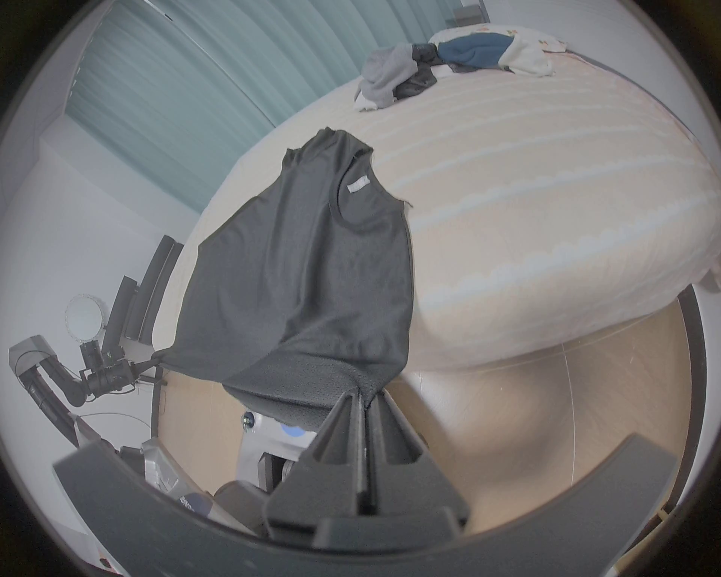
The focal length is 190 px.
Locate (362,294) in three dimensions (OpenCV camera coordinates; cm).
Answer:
(0.2, 0.5, 17.5)

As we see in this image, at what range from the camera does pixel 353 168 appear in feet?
0.906

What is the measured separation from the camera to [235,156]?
55.94 inches

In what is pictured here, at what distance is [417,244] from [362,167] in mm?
177

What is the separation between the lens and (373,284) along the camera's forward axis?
6.77 inches

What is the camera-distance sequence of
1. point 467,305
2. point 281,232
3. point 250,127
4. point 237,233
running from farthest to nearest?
point 250,127
point 237,233
point 281,232
point 467,305

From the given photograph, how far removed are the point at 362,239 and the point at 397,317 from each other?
0.098 meters

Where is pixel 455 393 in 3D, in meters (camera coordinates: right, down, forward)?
(0.248, 0.272, 0.440)

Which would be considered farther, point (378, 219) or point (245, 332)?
point (245, 332)

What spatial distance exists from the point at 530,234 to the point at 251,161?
122.2cm

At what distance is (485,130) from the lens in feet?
0.618

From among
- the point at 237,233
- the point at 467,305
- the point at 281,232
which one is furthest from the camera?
the point at 237,233

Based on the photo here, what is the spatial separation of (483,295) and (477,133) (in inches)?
9.03

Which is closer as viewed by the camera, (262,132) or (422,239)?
(422,239)

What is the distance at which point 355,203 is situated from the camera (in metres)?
0.240

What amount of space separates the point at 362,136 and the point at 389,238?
0.921 feet

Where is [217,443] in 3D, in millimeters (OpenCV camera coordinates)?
(-784, 846, 734)

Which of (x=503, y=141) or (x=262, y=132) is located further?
(x=262, y=132)

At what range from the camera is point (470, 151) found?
18.7 cm

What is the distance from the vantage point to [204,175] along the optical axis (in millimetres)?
1535

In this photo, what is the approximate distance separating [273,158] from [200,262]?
1.437ft

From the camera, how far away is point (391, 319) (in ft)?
0.498

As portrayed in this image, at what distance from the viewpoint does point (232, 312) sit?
278 millimetres
